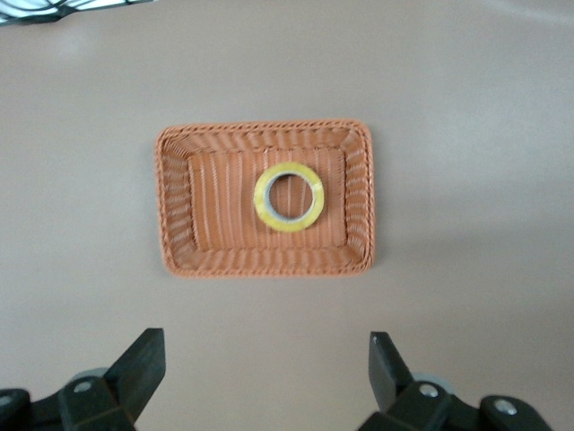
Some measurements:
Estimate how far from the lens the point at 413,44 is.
I'd estimate 0.578 meters.
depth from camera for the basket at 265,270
Maybe 0.564 meters.
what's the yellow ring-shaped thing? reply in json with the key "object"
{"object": "roll of tape"}
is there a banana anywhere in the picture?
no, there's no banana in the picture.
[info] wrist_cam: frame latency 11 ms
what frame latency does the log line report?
11 ms
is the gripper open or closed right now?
the gripper is open.
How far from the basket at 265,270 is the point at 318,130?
roughly 0.239 meters
